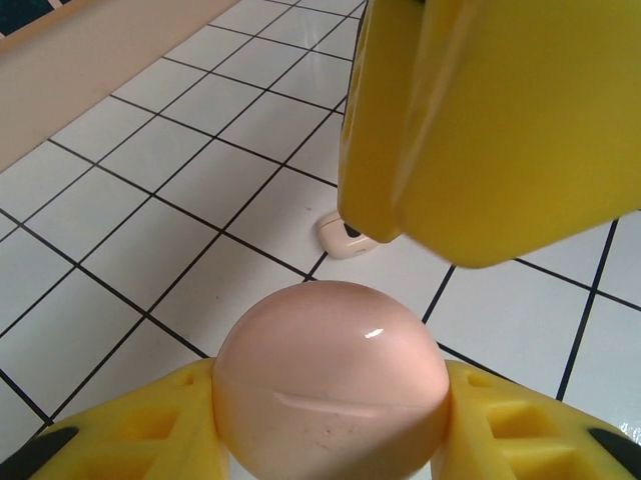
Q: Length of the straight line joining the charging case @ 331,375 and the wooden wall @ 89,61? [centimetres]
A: 58 centimetres
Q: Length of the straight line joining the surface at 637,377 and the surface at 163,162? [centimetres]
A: 46 centimetres
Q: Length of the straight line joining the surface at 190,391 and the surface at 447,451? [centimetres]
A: 5 centimetres
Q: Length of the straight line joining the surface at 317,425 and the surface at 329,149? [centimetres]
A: 38 centimetres
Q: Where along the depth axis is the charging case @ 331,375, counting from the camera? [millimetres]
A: 70 millimetres
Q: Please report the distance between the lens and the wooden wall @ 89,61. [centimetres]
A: 50 centimetres
